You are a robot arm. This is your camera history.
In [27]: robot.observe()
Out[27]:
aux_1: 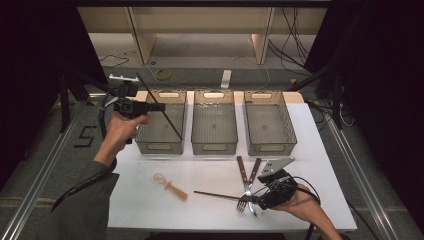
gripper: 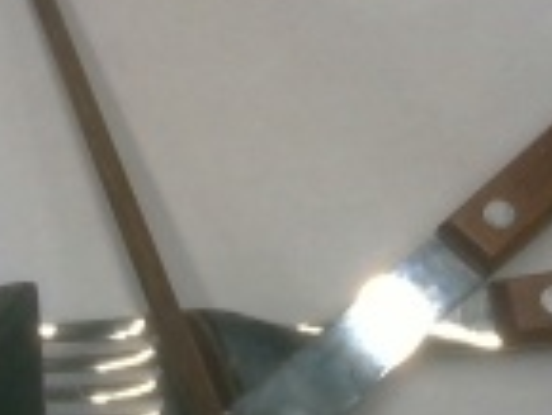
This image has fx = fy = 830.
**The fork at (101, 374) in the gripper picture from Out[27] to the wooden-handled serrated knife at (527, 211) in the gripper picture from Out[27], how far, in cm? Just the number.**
8.9

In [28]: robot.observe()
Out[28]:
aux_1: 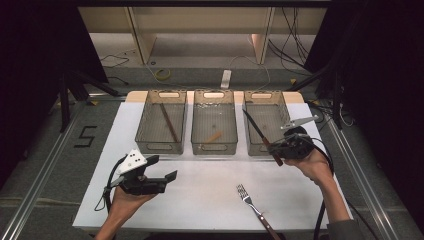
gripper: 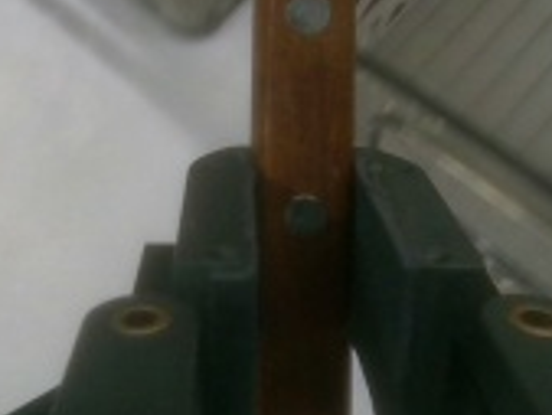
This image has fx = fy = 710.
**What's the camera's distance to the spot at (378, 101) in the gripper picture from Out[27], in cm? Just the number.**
18.5

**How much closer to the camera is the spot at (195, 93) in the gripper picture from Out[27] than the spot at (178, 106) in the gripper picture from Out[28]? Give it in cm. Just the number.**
4.4

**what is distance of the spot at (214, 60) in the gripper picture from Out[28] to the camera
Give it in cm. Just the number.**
23.6

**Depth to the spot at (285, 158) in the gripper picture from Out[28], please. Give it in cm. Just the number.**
9.1

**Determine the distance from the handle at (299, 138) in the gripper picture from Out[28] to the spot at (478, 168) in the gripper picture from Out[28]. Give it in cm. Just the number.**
14.1

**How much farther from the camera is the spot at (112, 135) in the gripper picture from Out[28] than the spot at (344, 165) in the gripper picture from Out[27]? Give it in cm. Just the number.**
5.0

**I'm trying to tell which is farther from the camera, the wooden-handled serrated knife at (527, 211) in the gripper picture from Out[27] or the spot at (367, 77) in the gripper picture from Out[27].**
spot at (367, 77) in the gripper picture from Out[27]

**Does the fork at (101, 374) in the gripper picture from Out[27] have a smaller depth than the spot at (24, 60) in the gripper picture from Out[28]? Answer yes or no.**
Yes.

